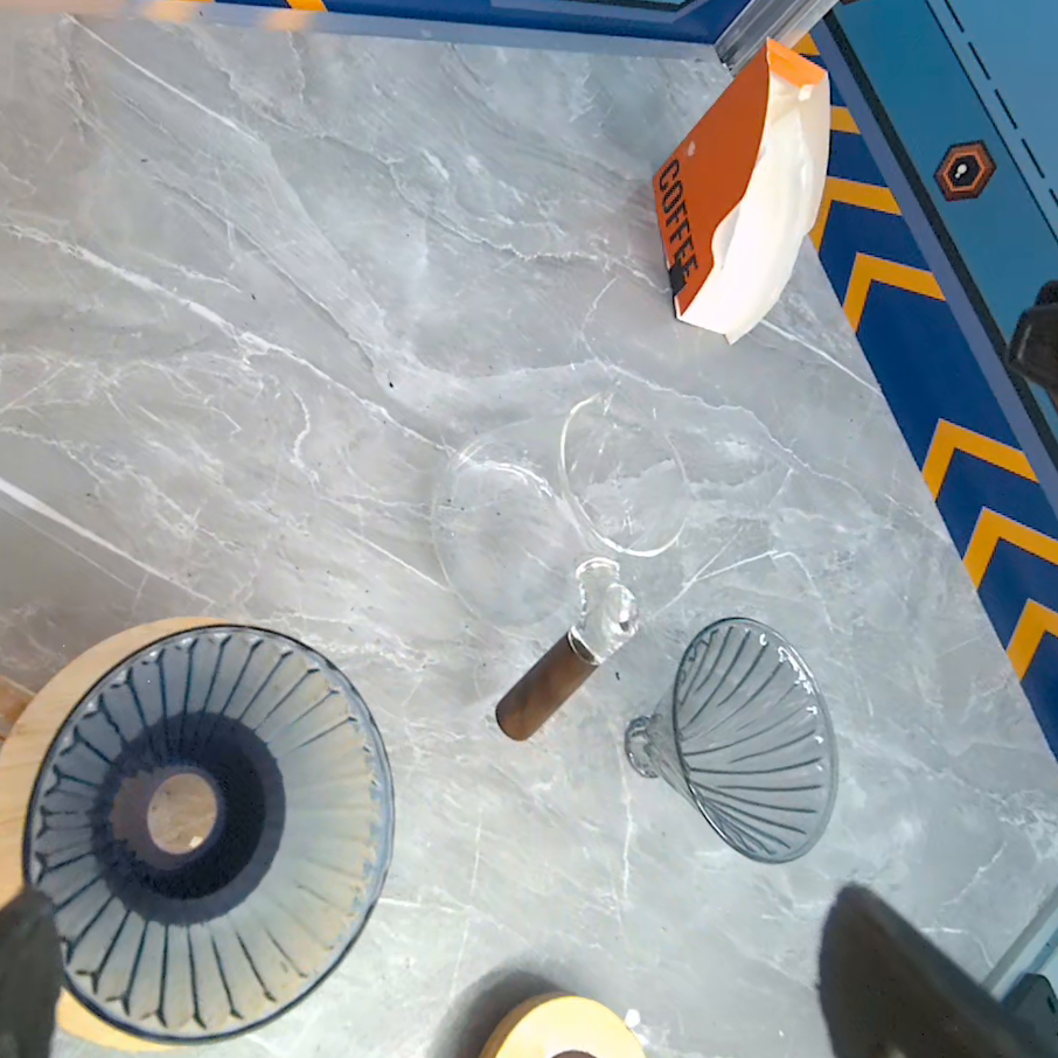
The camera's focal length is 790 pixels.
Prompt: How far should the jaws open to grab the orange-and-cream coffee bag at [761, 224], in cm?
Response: 11.9

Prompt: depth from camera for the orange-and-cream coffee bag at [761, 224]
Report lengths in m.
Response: 0.541

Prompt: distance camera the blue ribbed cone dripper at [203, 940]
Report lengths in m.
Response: 0.230

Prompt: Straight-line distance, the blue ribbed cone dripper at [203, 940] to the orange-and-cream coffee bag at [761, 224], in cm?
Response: 51.5

